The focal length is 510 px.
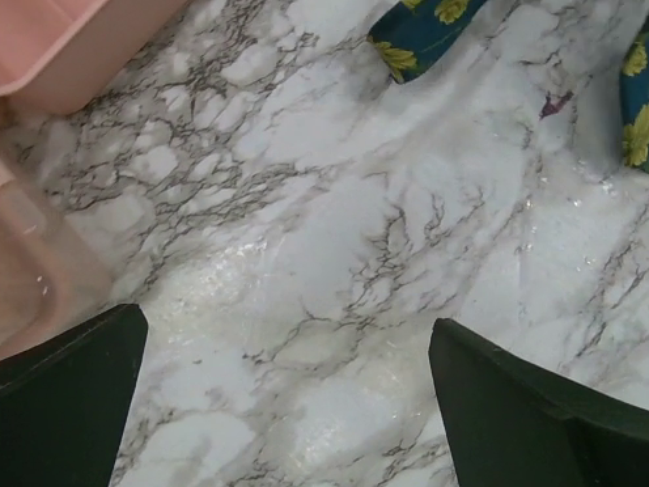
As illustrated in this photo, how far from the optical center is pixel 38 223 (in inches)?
9.39

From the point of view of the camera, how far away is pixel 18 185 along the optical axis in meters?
0.239

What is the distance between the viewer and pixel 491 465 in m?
0.103

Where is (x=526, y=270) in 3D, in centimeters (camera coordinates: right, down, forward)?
(13.9, 1.9, 35.9)

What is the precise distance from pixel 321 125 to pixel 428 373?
0.186 m

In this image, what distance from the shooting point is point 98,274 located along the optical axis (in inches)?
12.58

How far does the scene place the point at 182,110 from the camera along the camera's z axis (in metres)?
0.351

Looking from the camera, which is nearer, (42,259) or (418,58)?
(42,259)

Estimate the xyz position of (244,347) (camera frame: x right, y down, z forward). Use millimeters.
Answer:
(-56, 72, 350)

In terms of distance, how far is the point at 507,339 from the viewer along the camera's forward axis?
35.8 cm

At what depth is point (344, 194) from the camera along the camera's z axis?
35.4cm

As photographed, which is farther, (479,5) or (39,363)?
(479,5)

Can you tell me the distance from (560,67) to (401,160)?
126 millimetres

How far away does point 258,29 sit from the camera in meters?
0.354

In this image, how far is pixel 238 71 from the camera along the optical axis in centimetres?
35.3

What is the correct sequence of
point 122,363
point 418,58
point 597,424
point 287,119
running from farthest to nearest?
point 287,119
point 418,58
point 122,363
point 597,424

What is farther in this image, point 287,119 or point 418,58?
point 287,119

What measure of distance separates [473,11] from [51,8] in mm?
281

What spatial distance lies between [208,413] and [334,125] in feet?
0.713

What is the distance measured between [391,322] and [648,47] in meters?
0.226

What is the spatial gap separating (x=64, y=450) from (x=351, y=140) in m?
0.283

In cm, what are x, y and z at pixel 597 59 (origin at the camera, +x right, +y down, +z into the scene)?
(18.6, -12.5, 36.3)

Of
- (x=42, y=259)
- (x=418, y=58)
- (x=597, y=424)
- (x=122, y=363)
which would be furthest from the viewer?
(x=418, y=58)
